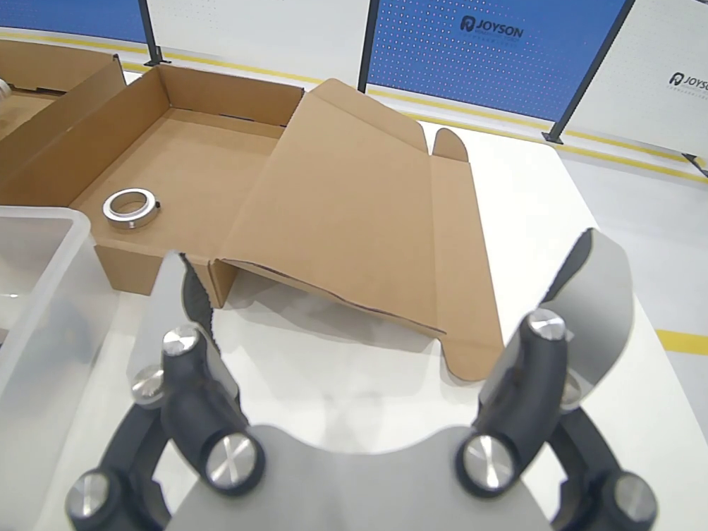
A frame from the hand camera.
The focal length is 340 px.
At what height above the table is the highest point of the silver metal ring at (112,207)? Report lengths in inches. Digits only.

0.6

